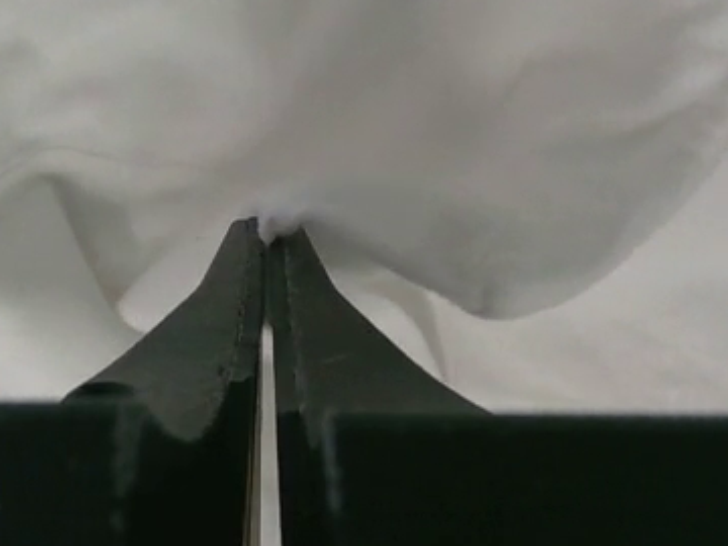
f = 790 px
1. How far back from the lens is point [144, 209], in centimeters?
19.5 cm
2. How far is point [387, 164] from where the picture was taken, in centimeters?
18.4 cm
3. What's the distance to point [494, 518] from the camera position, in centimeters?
3.4 cm
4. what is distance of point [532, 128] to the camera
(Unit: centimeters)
17.5 cm
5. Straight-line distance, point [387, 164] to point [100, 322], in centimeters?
9.6 cm
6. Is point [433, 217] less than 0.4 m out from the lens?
Yep
